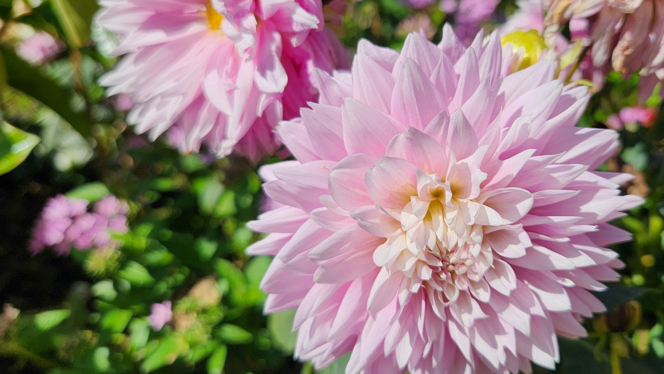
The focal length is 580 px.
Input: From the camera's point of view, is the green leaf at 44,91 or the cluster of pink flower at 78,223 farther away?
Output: cluster of pink flower
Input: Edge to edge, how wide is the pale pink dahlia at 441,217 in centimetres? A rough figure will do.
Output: 15
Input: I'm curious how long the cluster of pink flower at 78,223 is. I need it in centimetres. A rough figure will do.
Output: 9
